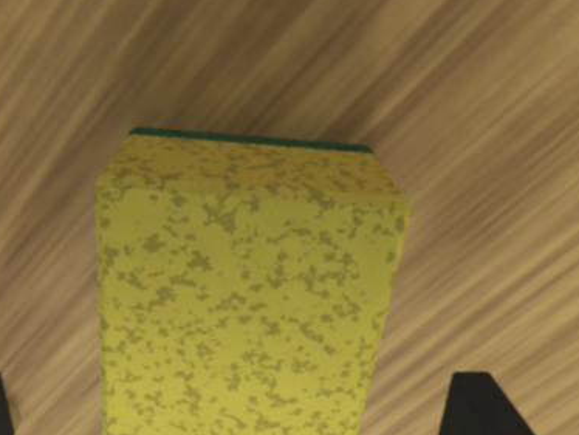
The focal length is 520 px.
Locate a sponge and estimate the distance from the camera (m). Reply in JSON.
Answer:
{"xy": [240, 319], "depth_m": 0.122}

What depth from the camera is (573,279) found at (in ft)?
0.563

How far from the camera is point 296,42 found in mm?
131

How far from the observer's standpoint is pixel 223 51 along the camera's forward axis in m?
0.131

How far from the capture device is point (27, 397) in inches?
6.97

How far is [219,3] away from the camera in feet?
0.411

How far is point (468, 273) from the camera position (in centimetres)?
16.8

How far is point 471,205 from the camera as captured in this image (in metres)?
0.157
